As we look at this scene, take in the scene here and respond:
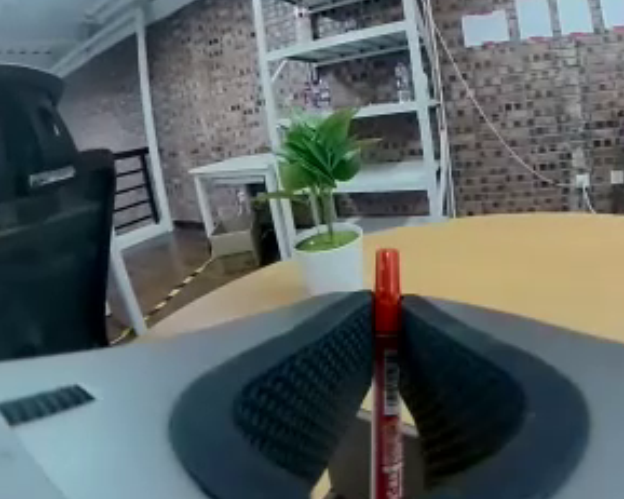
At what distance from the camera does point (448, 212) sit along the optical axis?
6.692 ft

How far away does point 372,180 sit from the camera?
1907mm

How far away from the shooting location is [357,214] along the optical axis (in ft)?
8.329

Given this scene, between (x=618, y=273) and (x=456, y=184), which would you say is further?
(x=456, y=184)

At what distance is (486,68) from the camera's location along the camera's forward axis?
1.591m

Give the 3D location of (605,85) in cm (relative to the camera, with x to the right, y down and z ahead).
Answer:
(174.9, -86.7, 126.3)

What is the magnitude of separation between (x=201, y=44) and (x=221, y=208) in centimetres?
159.5

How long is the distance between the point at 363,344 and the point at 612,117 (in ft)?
7.465

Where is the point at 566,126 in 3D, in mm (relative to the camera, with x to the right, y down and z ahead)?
(1553, -664, 1499)

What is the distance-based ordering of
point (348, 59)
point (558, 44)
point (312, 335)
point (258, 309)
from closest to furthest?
1. point (312, 335)
2. point (258, 309)
3. point (558, 44)
4. point (348, 59)

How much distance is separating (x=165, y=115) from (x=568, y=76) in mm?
3750

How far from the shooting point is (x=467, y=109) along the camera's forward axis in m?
1.770

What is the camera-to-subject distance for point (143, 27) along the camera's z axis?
116.18 inches

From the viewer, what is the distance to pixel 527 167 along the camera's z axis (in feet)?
5.687

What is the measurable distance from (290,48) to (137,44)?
8.864ft

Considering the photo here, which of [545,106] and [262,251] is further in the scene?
[262,251]

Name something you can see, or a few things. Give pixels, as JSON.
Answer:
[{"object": "red marker", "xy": [385, 428]}]

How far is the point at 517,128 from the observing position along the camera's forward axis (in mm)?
1663
